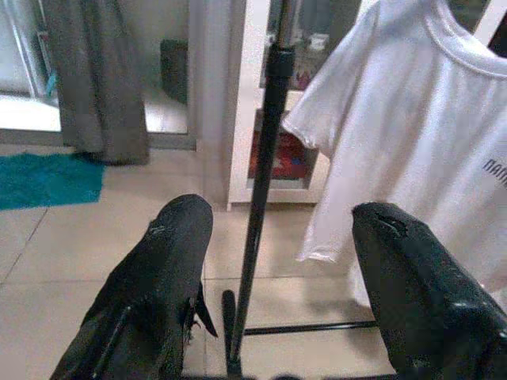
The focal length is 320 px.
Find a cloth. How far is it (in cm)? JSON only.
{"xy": [93, 53], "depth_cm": 94.7}
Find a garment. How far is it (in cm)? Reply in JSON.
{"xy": [404, 108], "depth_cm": 44.6}
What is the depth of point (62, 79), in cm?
96.6
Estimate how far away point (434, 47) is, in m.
0.398
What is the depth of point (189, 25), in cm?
109.9
